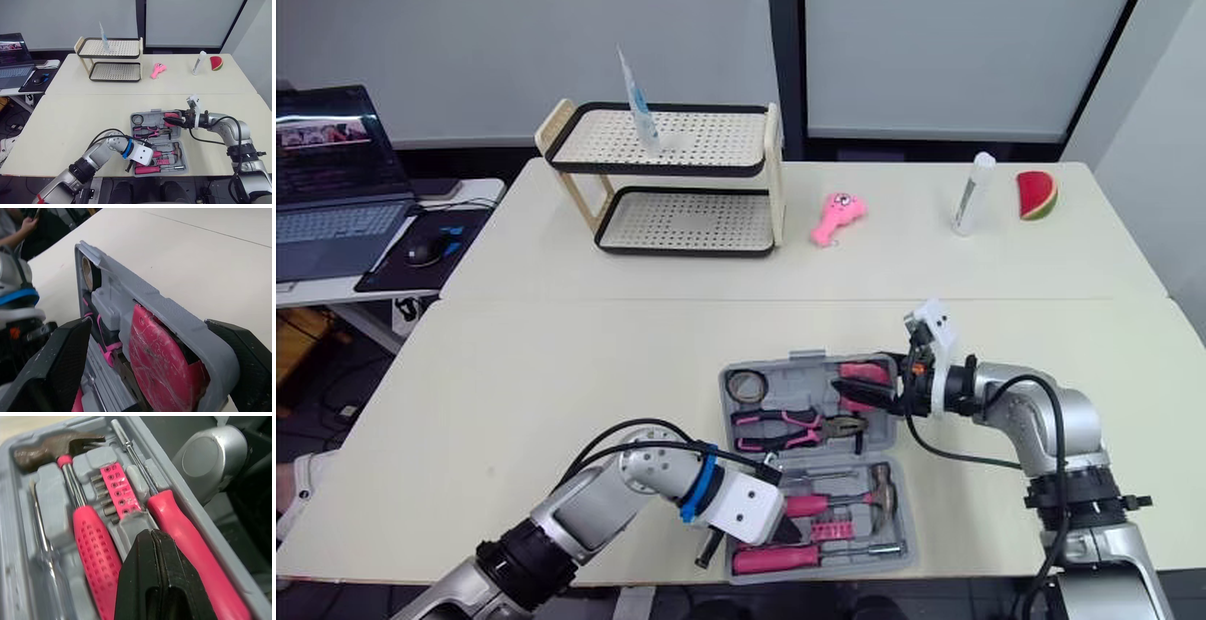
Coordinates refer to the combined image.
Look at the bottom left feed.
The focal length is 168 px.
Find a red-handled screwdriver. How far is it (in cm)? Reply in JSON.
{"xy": [191, 544], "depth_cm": 9.5}
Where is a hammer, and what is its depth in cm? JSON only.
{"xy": [91, 544], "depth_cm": 9.7}
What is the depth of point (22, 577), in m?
0.091
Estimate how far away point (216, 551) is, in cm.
9.8
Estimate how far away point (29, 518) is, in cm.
10.5
